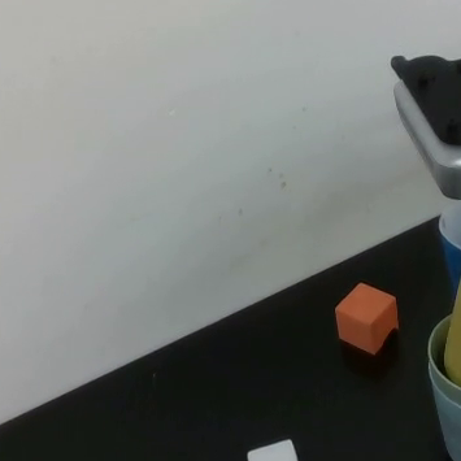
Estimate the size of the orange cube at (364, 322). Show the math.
Physical size: about 5.4 cm
Edges: (353, 347), (380, 289)
Apparent size = sqrt((380 - 353)^2 + (347 - 289)^2) = 64 px
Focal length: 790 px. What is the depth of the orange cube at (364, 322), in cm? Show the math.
Distance from the camera = focal length * physical size / apparent size = 790 * 5.4 / 64 = 66.7 cm
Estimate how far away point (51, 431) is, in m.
0.652
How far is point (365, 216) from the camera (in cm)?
74.8
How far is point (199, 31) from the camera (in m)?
0.566
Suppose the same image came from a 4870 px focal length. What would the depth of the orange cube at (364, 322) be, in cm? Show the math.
Distance from the camera = focal length * physical size / apparent size = 4870 * 5.4 / 64 = 410.9 cm
